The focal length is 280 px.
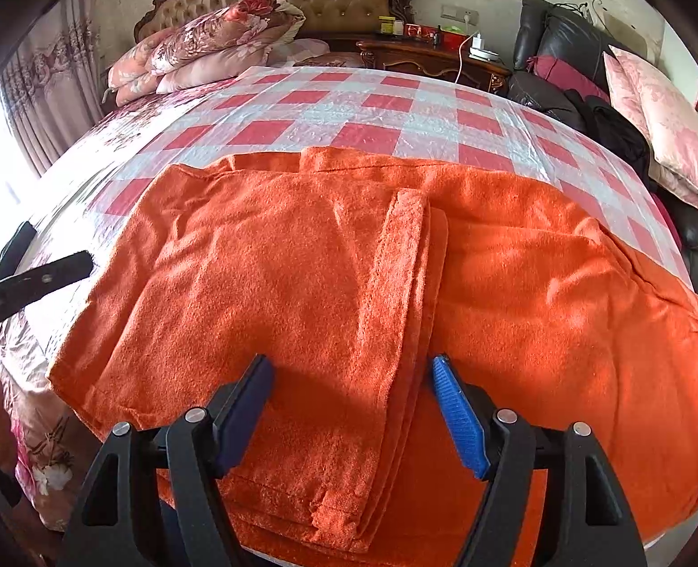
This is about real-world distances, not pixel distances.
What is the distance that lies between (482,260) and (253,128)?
0.270m

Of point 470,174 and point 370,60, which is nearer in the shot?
point 470,174

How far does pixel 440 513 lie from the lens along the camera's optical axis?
0.077 meters

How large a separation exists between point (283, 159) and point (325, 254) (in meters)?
0.098

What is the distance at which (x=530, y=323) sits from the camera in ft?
0.370

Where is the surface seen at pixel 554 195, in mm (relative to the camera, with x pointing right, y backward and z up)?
(136, -140, 60)

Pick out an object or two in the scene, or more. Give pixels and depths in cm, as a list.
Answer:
- checked bed cover (351, 116): 26.3 cm

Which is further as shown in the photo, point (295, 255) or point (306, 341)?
point (295, 255)

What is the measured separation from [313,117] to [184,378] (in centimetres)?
27.8

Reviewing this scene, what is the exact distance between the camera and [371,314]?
12.1cm

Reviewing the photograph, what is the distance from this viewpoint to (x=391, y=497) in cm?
8.4

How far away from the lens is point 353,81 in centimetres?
34.3

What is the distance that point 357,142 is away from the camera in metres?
0.228

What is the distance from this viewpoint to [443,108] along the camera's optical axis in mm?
286

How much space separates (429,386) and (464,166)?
135 mm

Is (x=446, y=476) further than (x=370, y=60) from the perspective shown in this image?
No

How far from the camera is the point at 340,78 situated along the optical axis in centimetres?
35.4

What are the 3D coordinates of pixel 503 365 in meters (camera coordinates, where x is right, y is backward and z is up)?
(0.069, -0.106, -0.036)
